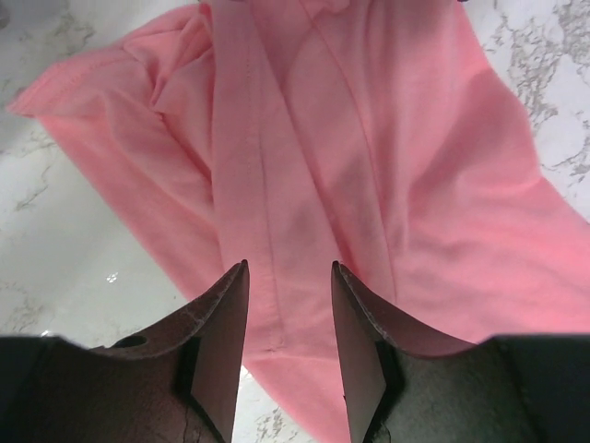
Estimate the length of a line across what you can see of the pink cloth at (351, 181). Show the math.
True size ≈ 19.3 cm
Edge pixels: (173, 279), (511, 94)
Size in the image = √((511 - 173)² + (279 - 94)²) = 385 px
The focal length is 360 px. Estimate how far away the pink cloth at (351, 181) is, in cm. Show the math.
Depth = focal length × true size / size in the image = 360 × 19.3 / 385 = 18.0 cm
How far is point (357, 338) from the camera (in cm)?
9.0
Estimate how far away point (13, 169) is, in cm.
18.3
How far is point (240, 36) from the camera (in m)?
0.156
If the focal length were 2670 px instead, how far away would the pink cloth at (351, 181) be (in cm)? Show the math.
Depth = focal length × true size / size in the image = 2670 × 19.3 / 385 = 133.8 cm
